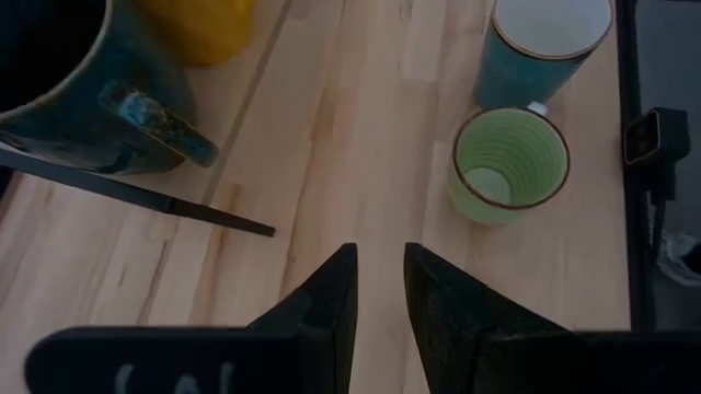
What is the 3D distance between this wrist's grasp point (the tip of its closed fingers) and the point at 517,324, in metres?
0.052

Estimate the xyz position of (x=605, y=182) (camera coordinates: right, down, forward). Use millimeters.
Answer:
(263, -19, 368)

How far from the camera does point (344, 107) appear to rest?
42.5 centimetres

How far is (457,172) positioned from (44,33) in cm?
28.2

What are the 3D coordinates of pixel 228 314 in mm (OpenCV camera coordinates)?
(-129, 118, 366)

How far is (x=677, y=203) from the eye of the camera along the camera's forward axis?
0.348 m

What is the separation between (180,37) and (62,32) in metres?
0.065

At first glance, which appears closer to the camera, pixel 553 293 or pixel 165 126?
pixel 165 126

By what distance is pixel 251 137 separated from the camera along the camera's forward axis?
426 millimetres

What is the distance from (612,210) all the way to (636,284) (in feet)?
0.241

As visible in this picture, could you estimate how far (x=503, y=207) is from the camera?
0.271m

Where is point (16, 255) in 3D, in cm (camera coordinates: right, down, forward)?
(-39.2, 6.4, 41.0)

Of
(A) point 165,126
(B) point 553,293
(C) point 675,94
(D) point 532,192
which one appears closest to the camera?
(A) point 165,126

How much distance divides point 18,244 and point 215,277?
252 millimetres

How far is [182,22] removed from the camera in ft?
0.775

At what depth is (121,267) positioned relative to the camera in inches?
15.45

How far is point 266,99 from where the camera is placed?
1.441ft

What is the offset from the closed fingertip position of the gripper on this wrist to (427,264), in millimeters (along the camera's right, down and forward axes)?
(8, -3, -21)

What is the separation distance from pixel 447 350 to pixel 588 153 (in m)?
0.394

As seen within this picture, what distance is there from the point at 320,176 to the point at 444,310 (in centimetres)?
33.7

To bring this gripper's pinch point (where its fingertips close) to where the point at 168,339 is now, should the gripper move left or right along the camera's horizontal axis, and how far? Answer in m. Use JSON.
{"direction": "left", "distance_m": 0.029}

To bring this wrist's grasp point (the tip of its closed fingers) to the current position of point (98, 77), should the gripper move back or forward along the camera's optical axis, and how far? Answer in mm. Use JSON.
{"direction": "forward", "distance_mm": 45}

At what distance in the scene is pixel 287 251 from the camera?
38.0 cm

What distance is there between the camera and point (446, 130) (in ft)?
1.322

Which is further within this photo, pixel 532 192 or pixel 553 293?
pixel 553 293

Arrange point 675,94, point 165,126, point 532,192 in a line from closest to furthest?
point 165,126, point 532,192, point 675,94
